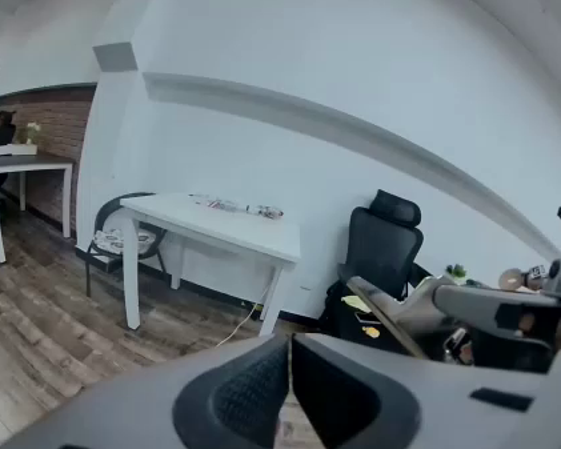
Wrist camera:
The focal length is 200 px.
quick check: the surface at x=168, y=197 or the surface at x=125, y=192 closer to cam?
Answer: The surface at x=168, y=197.
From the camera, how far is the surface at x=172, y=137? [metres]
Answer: 1.254 metres.
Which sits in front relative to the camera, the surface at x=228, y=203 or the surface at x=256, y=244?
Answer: The surface at x=256, y=244.
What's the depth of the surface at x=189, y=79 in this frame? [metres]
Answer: 1.073 metres.
